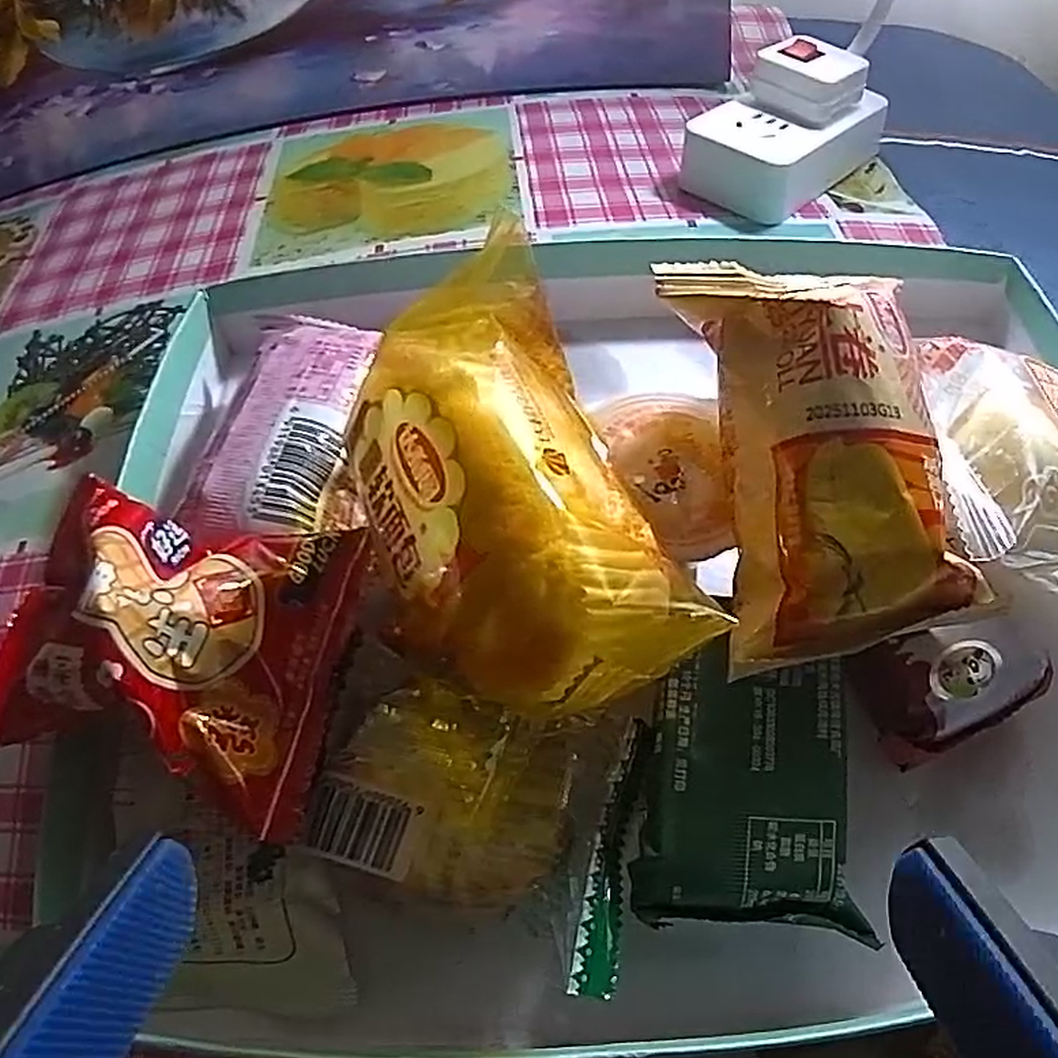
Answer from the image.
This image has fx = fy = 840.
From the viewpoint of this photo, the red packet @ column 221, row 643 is 0.159 m away.
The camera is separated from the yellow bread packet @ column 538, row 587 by 0.143 m.
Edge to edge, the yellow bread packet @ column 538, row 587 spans 0.047 m.
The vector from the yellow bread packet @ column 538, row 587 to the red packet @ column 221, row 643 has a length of 0.066 m.
